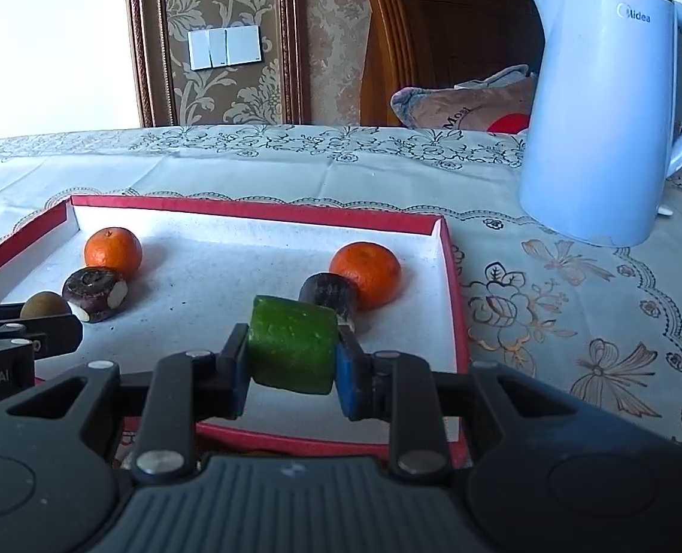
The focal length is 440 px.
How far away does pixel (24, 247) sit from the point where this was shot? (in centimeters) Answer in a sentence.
From the lens, pixel (24, 247) is about 28.8 centimeters away.

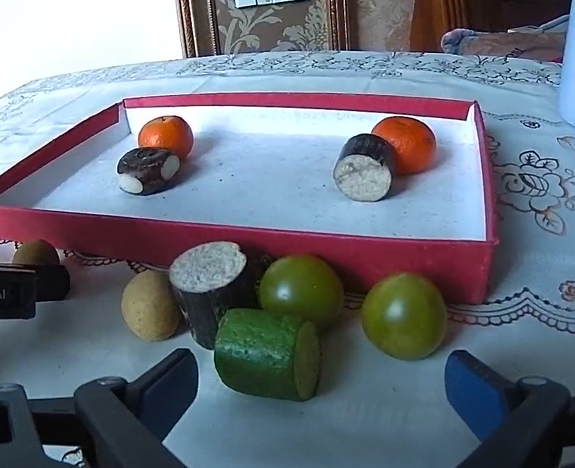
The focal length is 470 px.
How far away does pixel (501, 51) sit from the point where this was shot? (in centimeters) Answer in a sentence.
From the lens, pixel (501, 51) is about 98.0 centimeters away.

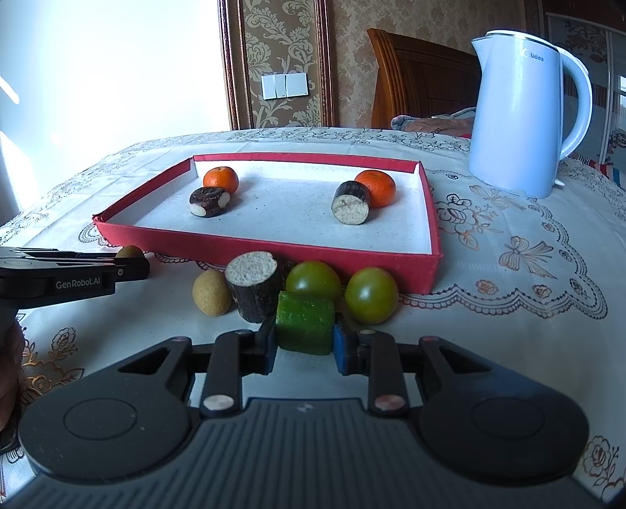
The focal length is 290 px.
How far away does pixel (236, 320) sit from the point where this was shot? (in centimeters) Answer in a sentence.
From the lens, pixel (236, 320) is about 18.0 centimeters away.

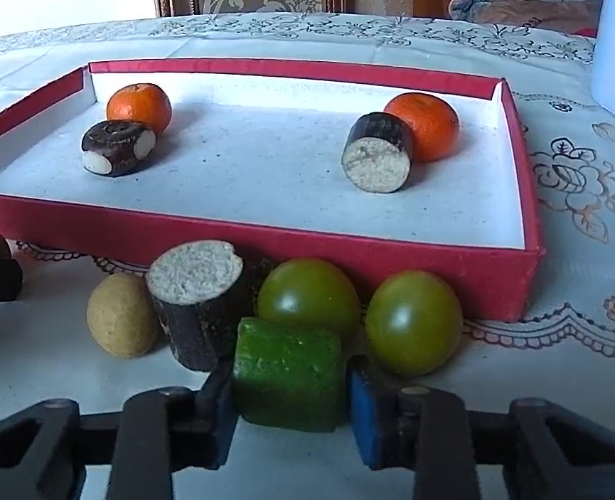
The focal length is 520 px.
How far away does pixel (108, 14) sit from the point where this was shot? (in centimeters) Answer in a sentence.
From the lens, pixel (108, 14) is about 88.5 centimeters away.

